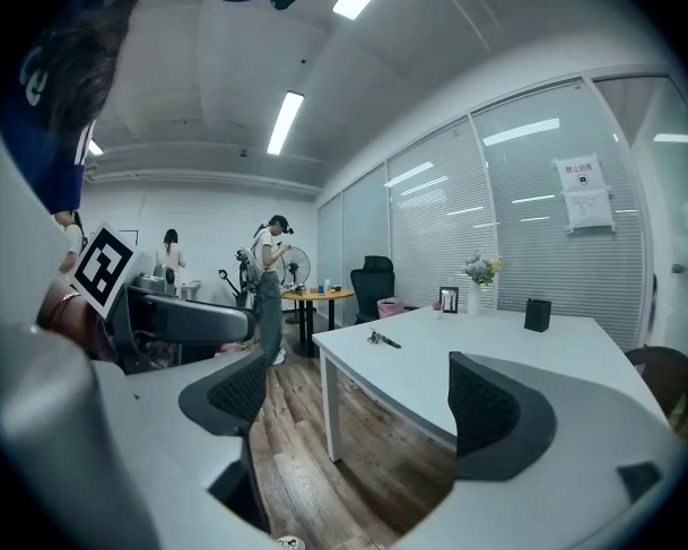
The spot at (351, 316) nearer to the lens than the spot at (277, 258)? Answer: No.
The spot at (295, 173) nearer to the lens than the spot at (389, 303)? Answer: No.
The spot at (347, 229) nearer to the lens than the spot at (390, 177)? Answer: No.
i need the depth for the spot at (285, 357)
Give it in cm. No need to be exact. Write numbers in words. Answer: One hundred eighty-one centimetres.
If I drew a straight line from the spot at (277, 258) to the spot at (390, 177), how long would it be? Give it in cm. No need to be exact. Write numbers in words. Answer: One hundred fifty-seven centimetres.
